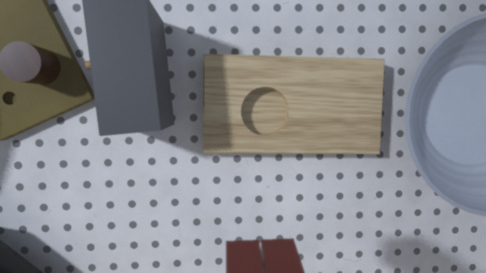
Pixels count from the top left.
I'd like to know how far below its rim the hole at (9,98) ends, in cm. 0.5 cm.
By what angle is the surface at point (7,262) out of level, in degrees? 81 deg.
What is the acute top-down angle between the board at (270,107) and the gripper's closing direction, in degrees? 2 deg.
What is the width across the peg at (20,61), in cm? 2.4 cm.
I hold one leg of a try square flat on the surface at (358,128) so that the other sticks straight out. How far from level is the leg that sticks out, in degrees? 90 deg.
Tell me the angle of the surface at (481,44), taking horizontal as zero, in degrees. 42 deg.
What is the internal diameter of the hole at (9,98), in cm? 0.9 cm.
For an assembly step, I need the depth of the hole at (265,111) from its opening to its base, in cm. 1.0 cm.
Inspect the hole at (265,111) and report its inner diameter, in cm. 3.3 cm.
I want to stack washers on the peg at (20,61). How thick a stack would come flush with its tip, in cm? 2.7 cm.
